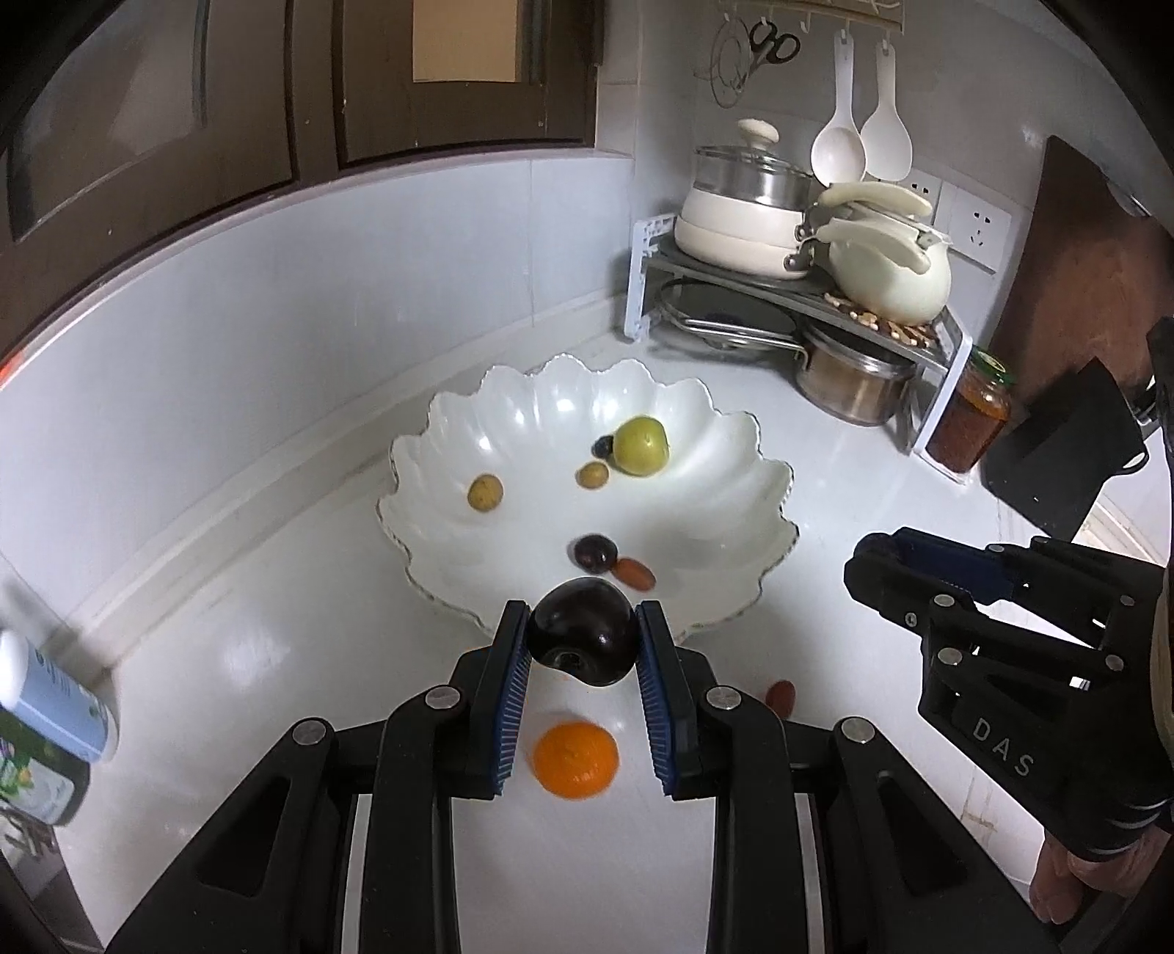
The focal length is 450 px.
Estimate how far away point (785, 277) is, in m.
0.426
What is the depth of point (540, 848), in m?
0.186
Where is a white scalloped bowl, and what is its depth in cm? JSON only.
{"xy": [706, 525], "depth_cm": 33.6}
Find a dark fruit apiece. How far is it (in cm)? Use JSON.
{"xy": [580, 630], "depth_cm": 10.5}
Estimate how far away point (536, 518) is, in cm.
34.3
